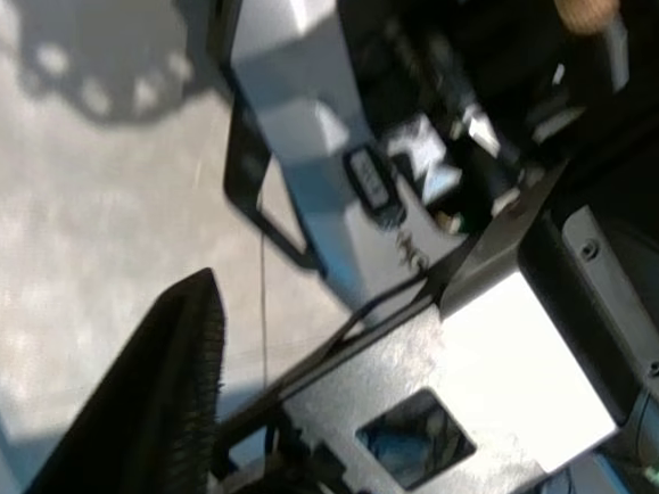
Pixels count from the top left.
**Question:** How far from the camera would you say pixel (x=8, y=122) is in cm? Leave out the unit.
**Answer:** 79.4

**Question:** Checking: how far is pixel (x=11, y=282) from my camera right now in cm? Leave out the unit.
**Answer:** 90.9

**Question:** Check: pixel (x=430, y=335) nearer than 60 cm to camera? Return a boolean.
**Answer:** True

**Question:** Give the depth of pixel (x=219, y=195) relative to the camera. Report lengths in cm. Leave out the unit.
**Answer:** 90.4

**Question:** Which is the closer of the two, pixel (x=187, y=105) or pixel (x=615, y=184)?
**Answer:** pixel (x=615, y=184)

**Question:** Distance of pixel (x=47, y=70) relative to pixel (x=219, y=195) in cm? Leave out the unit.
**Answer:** 22.4

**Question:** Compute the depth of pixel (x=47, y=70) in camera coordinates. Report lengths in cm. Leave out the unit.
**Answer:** 77.3

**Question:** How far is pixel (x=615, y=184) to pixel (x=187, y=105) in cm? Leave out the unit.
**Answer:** 55.4

